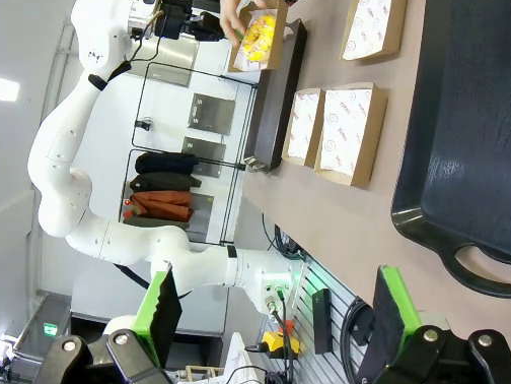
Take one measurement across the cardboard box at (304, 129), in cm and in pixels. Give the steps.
Real size ≈ 15.0 cm
Opposite edges: (297, 163), (313, 89)
Size in pixels = √((313 − 297)² + (163 − 89)²) = 76 px
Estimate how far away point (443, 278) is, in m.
0.333
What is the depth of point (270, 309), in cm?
97.7
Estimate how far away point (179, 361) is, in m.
4.400
